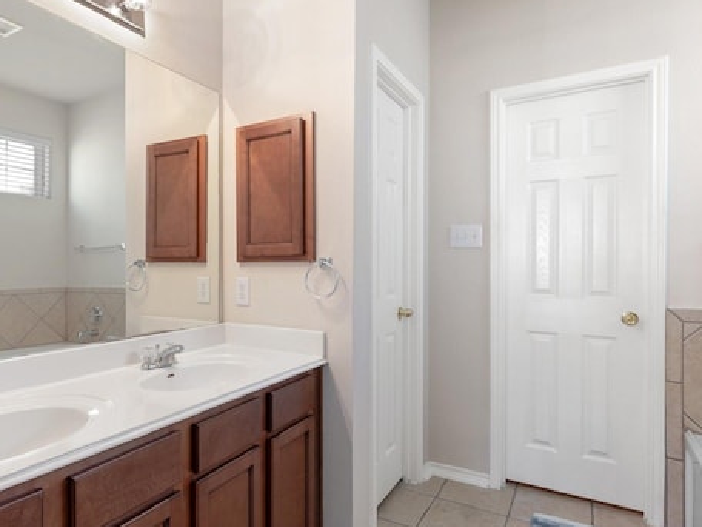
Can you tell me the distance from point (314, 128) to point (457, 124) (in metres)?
1.11

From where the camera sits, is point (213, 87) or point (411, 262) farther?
point (411, 262)

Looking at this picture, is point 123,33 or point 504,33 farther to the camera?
point 504,33

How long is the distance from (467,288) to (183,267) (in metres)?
1.51

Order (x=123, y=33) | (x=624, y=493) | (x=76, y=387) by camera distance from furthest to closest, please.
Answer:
(x=624, y=493), (x=123, y=33), (x=76, y=387)

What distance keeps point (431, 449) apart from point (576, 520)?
28.5 inches

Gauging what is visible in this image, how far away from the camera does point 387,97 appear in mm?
2332

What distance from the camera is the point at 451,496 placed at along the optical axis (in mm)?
2457

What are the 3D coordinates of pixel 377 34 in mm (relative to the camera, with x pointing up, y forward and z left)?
(976, 2009, -105)

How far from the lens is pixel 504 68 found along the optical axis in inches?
100

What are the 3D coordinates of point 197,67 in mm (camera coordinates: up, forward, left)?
(837, 1914, 657)

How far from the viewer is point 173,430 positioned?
3.68 feet

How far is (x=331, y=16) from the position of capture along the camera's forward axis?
70.7 inches

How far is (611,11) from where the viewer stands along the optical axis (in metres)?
2.35

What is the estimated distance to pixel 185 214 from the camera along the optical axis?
6.32 ft

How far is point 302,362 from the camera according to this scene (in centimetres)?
170

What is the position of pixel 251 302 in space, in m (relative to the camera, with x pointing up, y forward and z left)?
(-0.17, 1.99, 0.44)

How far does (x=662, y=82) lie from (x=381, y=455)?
2.12m

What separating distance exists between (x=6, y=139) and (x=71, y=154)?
0.67 ft

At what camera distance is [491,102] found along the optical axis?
8.36 feet

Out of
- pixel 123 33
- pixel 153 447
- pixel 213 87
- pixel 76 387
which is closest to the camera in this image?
pixel 153 447

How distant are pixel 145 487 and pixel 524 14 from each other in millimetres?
2695
